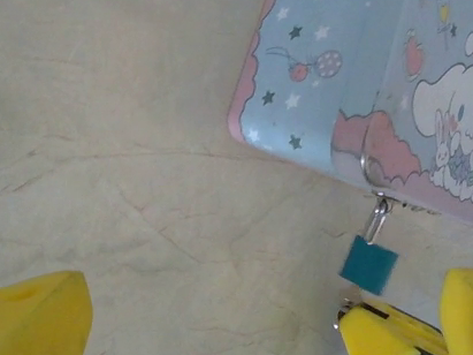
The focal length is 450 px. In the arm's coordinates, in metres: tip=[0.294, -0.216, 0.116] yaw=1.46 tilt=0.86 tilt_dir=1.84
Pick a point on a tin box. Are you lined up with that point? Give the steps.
Tin box: at (394, 30)
Spot straight below the gripper: (60, 192)
Offset right in the image ≈ 0.087 m
Offset up in the image ≈ 0.055 m
Image right, in the arm's axes = (cos(yaw), sin(yaw)) = (cos(1.46), sin(1.46)) = (0.111, 0.994)
Image up, in the arm's axes = (-sin(yaw), cos(yaw)) = (-0.994, 0.111)
Move = offset right × image right + offset up × image up = 0.087 × (0.111, 0.994) + 0.055 × (-0.994, 0.111) = (-0.045, 0.093) m
Goal = tip + move = (0.294, -0.216) + (-0.045, 0.093) = (0.249, -0.123) m
Length of the move = √((-0.045)² + 0.093²) = 0.103 m
Lined up (within 0.02 m)? 0.103 ≥ 0.02, so no
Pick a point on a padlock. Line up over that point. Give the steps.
Padlock: at (367, 264)
Spot straight below the gripper: (60, 192)
Offset right in the image ≈ 0.137 m
Offset up in the image ≈ -0.063 m
Image right, in the arm's axes = (cos(yaw), sin(yaw)) = (cos(1.46), sin(1.46)) = (0.111, 0.994)
Image up, in the arm's axes = (-sin(yaw), cos(yaw)) = (-0.994, 0.111)
Move = offset right × image right + offset up × image up = 0.137 × (0.111, 0.994) + (-0.063) × (-0.994, 0.111) = (0.078, 0.129) m
Goal = tip + move = (0.294, -0.216) + (0.078, 0.129) = (0.372, -0.087) m
Length of the move = √(0.078² + 0.129²) = 0.151 m
Lined up before the move (within 0.02 m)? 0.151 ≥ 0.02, so no
